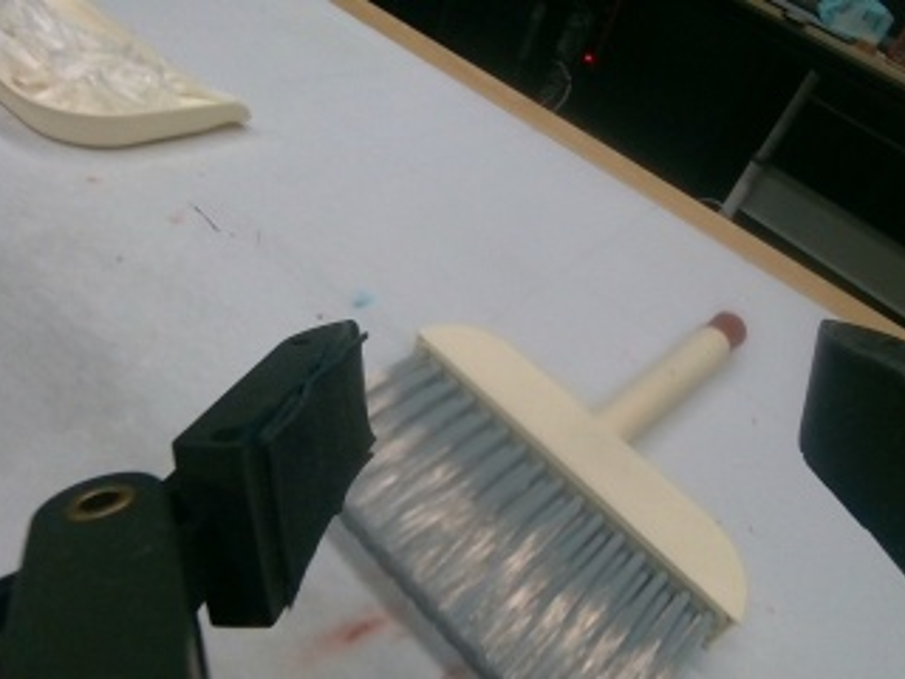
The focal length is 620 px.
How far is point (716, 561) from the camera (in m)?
0.22
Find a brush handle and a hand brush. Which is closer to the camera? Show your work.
Brush handle: at (688, 363), depth ≈ 30.1 cm
Hand brush: at (569, 570), depth ≈ 20.5 cm
Compare the depths: 20.5 < 30.1
Answer: hand brush
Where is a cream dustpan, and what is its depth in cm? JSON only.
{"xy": [41, 52], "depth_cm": 30.8}
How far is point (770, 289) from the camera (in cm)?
43.3
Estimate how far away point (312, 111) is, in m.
0.40
